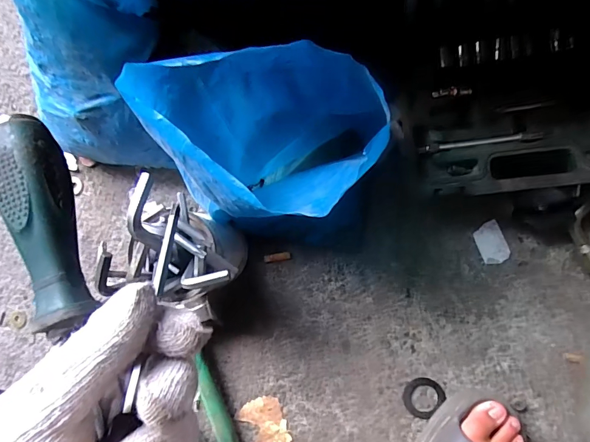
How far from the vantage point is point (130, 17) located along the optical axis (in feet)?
1.45

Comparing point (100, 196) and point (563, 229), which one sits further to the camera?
point (100, 196)

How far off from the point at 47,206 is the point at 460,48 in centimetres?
46.6

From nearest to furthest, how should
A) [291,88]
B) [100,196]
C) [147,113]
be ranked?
[147,113] < [291,88] < [100,196]

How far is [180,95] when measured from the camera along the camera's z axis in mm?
385

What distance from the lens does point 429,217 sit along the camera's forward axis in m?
0.53

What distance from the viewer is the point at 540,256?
52.0cm

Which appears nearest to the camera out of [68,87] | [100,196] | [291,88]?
[291,88]

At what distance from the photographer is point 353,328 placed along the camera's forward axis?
55.1 cm

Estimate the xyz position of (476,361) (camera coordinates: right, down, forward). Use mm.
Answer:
(240, 187, 529)

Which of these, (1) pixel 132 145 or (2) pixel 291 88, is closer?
(2) pixel 291 88

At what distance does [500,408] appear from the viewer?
48.9 cm

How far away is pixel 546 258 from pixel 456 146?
7.88 inches

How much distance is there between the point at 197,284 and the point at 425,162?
294 millimetres

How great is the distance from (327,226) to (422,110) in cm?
19.4

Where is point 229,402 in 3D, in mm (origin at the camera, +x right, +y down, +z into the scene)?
(-94, 261, 574)

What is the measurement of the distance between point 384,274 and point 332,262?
0.241 feet

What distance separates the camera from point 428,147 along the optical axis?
467 millimetres

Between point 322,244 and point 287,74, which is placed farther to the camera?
point 322,244

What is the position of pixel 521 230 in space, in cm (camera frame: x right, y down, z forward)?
(29.6, 1.2, 52.1)

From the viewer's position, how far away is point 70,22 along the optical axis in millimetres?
410

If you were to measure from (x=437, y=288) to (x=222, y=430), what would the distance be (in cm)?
35.1

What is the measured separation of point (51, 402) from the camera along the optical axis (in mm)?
150
